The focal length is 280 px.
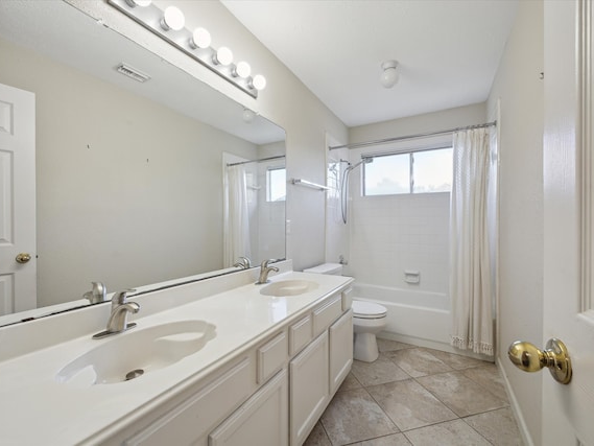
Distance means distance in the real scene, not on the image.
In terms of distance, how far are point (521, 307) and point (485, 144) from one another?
145 centimetres

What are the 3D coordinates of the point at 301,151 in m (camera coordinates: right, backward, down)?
(0.03, -2.36, -0.60)

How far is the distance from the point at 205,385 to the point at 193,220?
0.83m

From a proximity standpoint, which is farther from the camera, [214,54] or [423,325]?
[423,325]

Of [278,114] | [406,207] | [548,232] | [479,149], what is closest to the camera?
[548,232]

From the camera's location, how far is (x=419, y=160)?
3253mm

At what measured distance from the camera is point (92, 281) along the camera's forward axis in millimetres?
978

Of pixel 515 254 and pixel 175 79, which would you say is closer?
pixel 175 79

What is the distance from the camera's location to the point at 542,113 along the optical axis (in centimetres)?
124

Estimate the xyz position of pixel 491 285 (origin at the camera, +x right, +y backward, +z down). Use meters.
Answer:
(1.61, -2.39, 0.52)

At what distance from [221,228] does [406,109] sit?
2.48m

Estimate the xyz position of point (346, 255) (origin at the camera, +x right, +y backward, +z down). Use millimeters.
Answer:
(597, -3457, 400)

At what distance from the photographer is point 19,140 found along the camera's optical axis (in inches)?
31.8

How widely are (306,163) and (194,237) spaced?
135 centimetres

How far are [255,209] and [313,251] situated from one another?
91 cm

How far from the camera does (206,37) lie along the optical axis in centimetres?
135

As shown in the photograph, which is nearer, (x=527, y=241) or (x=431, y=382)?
(x=527, y=241)

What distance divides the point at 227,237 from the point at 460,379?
80.6 inches

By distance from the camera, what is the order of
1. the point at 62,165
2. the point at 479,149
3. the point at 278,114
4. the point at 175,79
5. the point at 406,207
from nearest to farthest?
the point at 62,165 → the point at 175,79 → the point at 278,114 → the point at 479,149 → the point at 406,207

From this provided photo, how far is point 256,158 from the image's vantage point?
6.08 ft

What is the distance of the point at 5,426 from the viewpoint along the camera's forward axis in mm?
514

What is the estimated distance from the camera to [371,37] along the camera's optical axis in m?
1.84

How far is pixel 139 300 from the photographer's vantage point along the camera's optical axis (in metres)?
1.08
